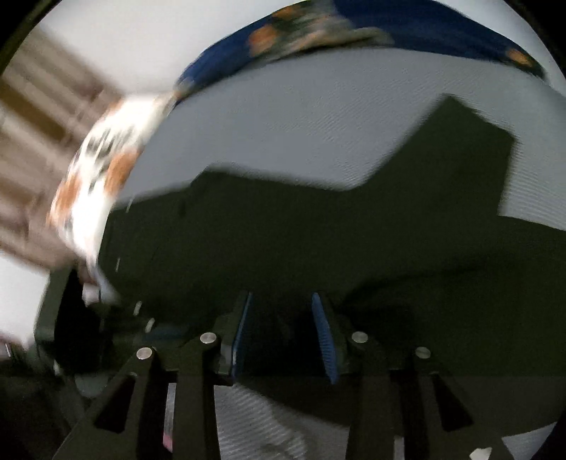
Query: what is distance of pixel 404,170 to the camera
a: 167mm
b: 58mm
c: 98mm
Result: a
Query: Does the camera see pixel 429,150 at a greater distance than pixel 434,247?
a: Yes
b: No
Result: a
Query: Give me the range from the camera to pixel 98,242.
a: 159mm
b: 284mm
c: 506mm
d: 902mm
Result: c
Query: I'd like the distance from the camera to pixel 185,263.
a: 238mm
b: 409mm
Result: a
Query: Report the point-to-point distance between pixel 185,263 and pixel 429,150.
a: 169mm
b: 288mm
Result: b
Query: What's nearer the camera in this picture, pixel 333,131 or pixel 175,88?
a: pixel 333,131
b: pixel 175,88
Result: a
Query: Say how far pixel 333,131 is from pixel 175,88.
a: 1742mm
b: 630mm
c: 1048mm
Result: b
